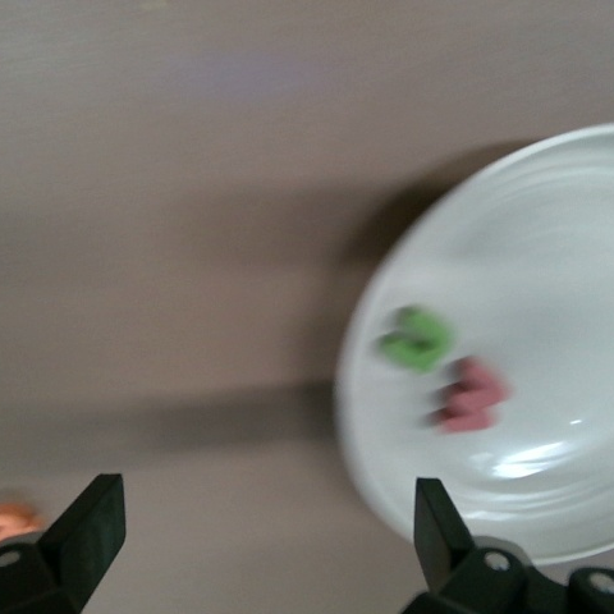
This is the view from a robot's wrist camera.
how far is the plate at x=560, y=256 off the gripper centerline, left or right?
Right by 4.6 inches

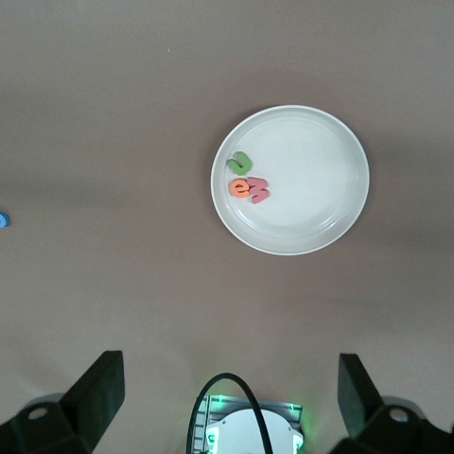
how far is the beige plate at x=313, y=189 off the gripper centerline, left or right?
Right by 3.4 inches

